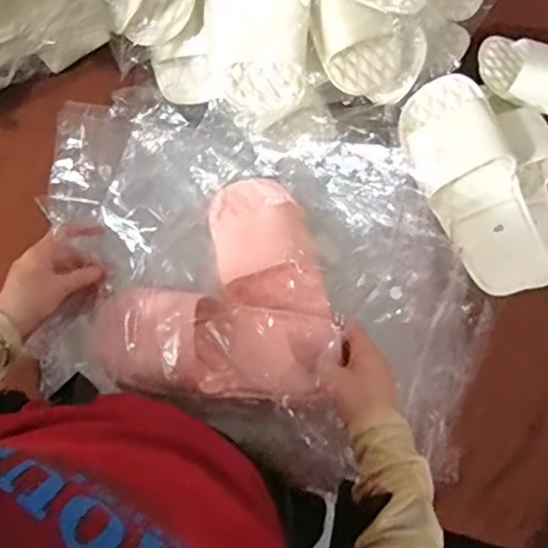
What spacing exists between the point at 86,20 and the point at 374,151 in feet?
1.164

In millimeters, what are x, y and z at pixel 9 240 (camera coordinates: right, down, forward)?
(-294, -39, 612)

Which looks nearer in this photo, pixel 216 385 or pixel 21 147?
pixel 216 385

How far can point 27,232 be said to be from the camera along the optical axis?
0.616 metres

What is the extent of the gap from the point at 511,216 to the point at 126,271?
410 millimetres

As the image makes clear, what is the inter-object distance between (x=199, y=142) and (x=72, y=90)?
0.567 feet

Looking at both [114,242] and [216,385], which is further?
[114,242]

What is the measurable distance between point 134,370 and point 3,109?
1.129 ft

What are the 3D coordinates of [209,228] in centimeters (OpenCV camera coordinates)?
(-7.0, -5.1, 59.9)

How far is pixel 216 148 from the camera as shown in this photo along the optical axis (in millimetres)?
606

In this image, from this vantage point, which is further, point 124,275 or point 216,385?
point 124,275

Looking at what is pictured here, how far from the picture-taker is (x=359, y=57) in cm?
57.0

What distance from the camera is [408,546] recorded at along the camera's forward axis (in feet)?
1.399

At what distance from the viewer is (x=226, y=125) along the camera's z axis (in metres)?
0.605

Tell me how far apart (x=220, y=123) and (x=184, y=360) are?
10.20 inches

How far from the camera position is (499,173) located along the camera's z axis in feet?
1.943

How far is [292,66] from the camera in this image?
0.539 metres

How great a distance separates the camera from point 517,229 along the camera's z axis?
23.72 inches

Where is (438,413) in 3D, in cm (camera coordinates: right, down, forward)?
(16.0, 13.3, 58.6)

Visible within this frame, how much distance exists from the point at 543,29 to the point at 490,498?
0.545m

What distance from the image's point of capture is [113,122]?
588 millimetres
